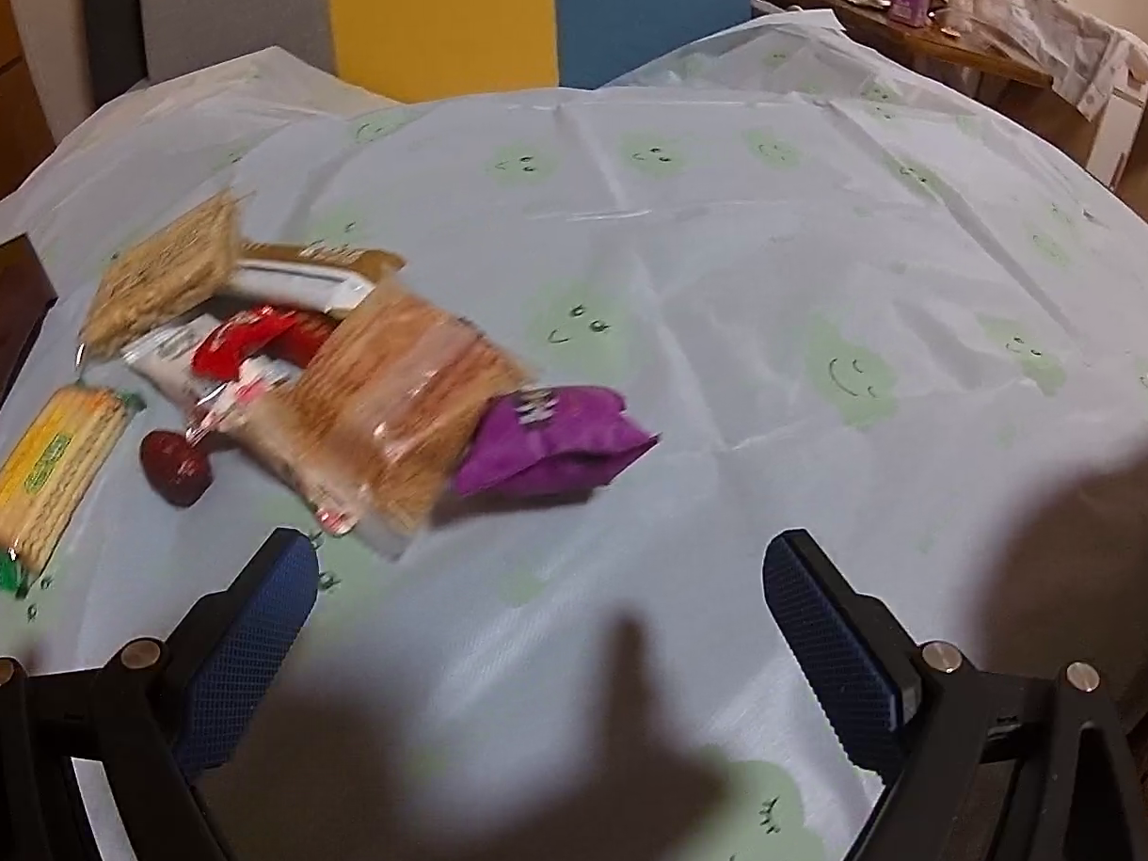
Input: How long is the purple packet at its longest point? Use inches.
Output: 2.1in
Input: Is it the oat bar pack located at (171, 267) or the red date that's farther from the camera?
Output: The oat bar pack
Input: Camera distance of the yellow cracker pack located at (52, 461)? Use inches.
Output: 6.9in
Input: Can you tell whether the purple packet is broader than 0.6in?
Output: Yes
Input: From the camera, how far is the purple packet? Use inches.
Output: 6.2in
